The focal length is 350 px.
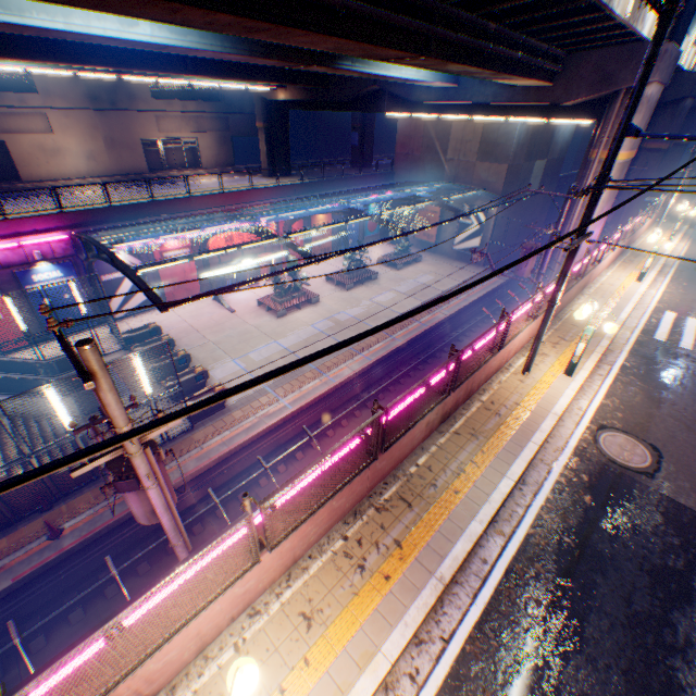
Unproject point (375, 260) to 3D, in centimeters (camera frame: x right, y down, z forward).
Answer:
(282, -890, 3538)

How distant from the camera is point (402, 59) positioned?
11.4m

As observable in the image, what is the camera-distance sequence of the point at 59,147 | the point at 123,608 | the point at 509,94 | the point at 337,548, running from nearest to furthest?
the point at 123,608 → the point at 337,548 → the point at 509,94 → the point at 59,147

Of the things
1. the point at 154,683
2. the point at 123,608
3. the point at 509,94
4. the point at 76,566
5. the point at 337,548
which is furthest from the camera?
the point at 509,94

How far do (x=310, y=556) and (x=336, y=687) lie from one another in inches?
67.2

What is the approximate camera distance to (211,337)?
74.0 feet

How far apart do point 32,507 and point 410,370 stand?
18694 millimetres

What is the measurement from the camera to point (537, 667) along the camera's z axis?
5.02 metres

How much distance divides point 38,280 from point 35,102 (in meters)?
23.4

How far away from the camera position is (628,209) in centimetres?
2861

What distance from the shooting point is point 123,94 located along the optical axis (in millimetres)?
34844

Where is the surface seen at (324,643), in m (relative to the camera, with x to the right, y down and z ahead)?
(-0.34, 4.24, 5.00)

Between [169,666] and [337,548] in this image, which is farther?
[337,548]

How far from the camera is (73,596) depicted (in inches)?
451

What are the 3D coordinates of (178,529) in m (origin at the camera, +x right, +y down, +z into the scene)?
(-3.20, 3.42, 6.58)

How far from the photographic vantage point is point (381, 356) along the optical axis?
21500 mm

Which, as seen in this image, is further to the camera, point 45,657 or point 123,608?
point 45,657

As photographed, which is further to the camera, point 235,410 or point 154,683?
point 235,410

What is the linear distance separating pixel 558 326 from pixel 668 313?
5862 millimetres

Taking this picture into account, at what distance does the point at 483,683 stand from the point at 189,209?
27362mm

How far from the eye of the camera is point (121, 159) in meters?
36.9

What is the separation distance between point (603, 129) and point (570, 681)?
73.1ft

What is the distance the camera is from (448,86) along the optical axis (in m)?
21.1
